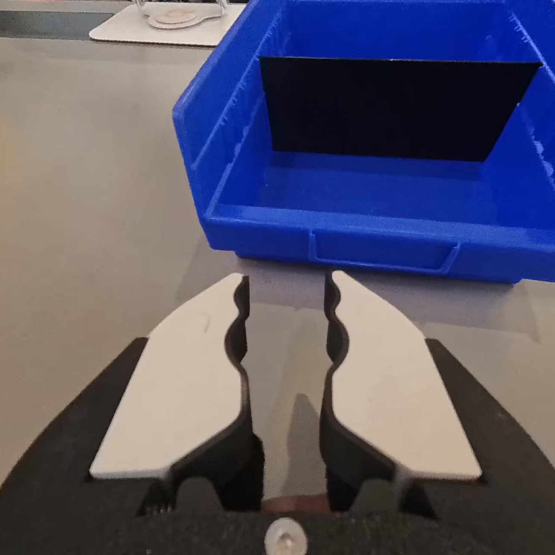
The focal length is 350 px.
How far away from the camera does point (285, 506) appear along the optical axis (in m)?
0.147

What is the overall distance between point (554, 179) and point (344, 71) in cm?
15.9

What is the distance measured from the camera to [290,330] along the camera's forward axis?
20.7cm

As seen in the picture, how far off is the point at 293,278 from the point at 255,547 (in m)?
0.191

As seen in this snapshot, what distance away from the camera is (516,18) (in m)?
0.293

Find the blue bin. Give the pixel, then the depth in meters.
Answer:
(381, 252), 0.193 meters

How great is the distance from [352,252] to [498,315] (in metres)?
0.099

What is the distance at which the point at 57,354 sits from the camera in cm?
20.6

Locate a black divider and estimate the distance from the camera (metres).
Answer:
(390,109), 0.278 metres

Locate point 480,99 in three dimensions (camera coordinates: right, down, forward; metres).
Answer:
(0.151, -0.128, 0.260)

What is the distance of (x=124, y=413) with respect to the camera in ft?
0.234

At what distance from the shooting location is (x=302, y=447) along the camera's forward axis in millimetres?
163

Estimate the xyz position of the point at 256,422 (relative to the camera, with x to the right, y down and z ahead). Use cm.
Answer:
(-1.0, 7.6, 17.2)

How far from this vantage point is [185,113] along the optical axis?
173 millimetres

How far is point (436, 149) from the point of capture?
29.5cm
